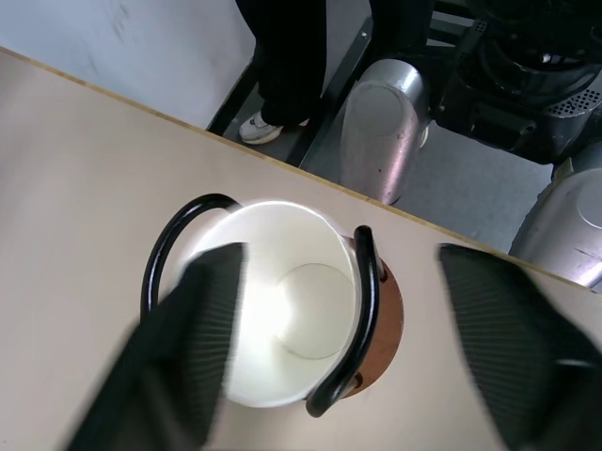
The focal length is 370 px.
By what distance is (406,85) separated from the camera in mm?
375

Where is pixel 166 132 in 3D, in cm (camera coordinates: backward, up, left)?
(-30.8, 7.9, 11.1)

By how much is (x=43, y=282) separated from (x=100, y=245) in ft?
0.18

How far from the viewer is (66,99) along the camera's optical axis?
1.138 feet

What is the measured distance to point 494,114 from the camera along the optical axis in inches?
13.88

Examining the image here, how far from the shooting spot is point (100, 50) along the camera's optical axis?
2.290ft

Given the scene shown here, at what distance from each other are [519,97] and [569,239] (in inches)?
5.80

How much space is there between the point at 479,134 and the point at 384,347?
0.896 ft

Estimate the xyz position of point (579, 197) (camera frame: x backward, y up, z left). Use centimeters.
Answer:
(-34.2, 2.7, -26.0)

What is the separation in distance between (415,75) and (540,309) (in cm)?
36.3

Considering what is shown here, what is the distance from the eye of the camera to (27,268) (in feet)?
0.97

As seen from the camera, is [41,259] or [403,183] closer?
[41,259]

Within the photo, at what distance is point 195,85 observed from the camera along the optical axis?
941 millimetres

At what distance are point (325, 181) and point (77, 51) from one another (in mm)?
644

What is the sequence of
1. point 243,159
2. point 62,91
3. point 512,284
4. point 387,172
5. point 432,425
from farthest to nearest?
point 387,172 → point 62,91 → point 243,159 → point 432,425 → point 512,284

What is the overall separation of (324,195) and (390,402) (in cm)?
13.9

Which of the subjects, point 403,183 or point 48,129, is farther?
point 403,183

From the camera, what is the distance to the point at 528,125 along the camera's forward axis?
33.8 cm

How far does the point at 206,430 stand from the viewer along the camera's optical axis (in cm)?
7.6

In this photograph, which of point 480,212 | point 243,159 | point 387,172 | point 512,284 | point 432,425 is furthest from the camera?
point 480,212

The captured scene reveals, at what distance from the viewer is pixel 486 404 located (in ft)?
0.26

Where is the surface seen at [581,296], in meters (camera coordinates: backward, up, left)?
(-0.210, -0.040, -0.161)

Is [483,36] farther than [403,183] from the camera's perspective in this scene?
No
